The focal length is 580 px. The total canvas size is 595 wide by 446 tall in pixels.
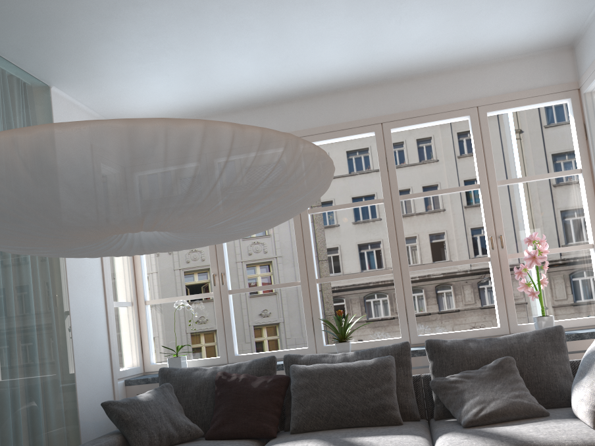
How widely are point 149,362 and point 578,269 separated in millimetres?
50908

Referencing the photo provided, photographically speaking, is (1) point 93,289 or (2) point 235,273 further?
(2) point 235,273

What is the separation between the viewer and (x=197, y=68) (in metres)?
3.87

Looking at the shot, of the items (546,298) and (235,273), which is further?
(235,273)

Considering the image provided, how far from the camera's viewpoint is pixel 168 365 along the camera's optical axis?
4195 mm

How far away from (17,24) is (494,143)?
5653cm

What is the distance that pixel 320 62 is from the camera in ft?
13.2

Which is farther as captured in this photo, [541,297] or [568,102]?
[568,102]

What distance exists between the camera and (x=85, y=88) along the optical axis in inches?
156

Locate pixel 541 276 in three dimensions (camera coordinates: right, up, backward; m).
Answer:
(21.13, -4.66, -50.26)

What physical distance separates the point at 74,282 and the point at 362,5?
244 cm

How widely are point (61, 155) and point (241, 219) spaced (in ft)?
2.20

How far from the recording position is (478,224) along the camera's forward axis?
55623 millimetres

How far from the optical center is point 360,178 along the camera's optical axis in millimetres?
60860

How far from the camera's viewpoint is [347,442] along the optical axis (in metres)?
2.94

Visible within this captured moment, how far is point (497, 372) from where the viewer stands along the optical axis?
10.7ft

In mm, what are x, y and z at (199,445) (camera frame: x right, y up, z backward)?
(-574, -1291, -3289)

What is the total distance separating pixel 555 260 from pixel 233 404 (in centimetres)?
5166

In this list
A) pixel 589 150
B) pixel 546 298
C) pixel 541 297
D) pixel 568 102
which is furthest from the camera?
pixel 546 298

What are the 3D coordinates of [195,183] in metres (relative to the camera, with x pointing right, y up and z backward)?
(-0.28, 0.11, -1.63)

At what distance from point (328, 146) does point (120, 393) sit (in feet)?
194

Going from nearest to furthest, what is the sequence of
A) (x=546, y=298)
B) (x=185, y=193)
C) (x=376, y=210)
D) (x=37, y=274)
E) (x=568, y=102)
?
(x=185, y=193) → (x=37, y=274) → (x=568, y=102) → (x=546, y=298) → (x=376, y=210)

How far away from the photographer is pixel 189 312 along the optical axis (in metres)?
63.4
